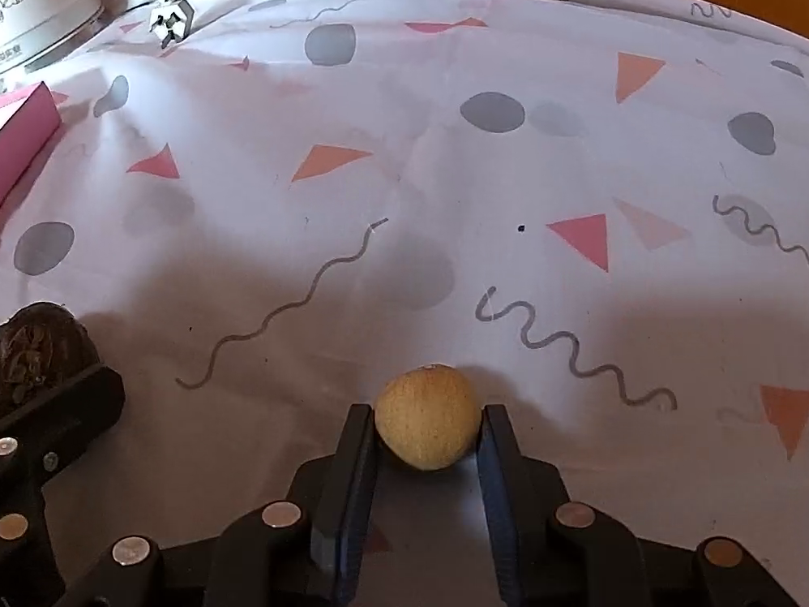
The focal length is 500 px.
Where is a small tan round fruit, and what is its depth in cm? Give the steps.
Position in the image: (427, 415)
Endpoints: (406, 372), (454, 464)
Apparent size = √((454 − 406)² + (464 − 372)²) = 104 px
Physical size ≈ 2.4 cm
Distance = focal length × physical size ÷ apparent size = 500 × 2.4 ÷ 104 = 11.5 cm
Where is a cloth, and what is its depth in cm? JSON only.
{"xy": [600, 175], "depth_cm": 19.8}
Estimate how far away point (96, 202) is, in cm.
18.2
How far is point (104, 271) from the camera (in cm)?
15.8
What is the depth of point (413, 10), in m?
0.296
